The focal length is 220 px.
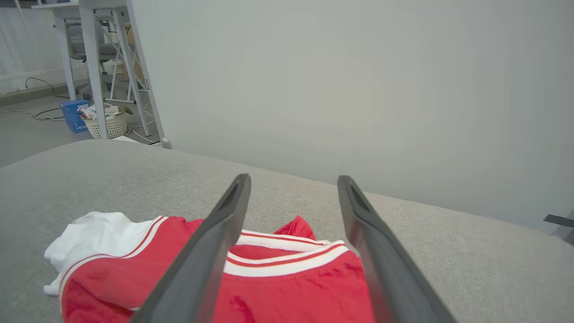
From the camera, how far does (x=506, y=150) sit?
42.4cm

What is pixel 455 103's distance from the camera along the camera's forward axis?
0.43 m

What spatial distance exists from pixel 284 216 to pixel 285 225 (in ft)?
0.11

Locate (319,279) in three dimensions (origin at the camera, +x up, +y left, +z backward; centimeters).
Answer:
(-10.6, -2.9, -19.4)

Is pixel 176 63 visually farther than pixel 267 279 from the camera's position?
Yes

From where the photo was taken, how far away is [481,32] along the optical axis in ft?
1.20

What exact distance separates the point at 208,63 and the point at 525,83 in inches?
27.32

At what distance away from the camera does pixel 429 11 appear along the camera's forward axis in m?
0.38

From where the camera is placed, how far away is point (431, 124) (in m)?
0.46

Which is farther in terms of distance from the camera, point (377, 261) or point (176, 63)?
point (176, 63)

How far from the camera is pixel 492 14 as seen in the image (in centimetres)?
34.9

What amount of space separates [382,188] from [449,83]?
0.27 meters

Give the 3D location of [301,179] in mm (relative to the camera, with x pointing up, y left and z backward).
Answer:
(-39, -29, -434)

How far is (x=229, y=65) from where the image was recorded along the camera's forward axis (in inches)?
23.07

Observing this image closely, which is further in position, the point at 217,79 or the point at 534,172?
the point at 217,79

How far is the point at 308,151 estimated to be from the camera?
604 millimetres

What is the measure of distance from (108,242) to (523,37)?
26.50 inches

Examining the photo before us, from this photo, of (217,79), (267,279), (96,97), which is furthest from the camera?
(96,97)

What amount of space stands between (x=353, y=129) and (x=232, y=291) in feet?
1.46

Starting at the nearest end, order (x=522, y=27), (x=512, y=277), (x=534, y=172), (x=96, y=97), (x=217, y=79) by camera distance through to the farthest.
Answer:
(x=512, y=277) < (x=522, y=27) < (x=534, y=172) < (x=217, y=79) < (x=96, y=97)

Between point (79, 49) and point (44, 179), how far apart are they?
7.699ft

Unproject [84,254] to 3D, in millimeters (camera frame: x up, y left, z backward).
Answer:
(-97, 207, -218)

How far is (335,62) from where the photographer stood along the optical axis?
481 millimetres
